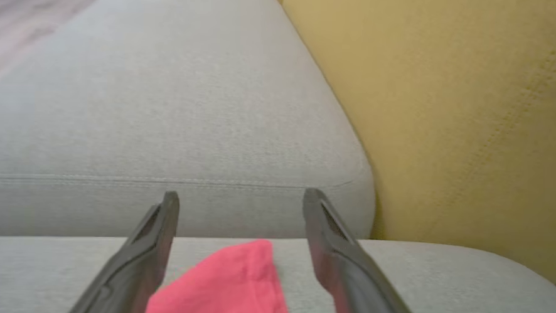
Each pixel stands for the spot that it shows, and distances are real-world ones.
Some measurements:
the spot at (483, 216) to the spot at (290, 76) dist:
33.3 cm.
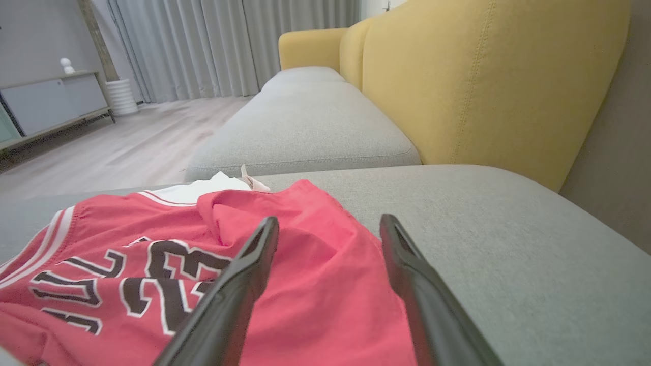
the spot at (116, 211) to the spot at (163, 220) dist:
6.6 cm.
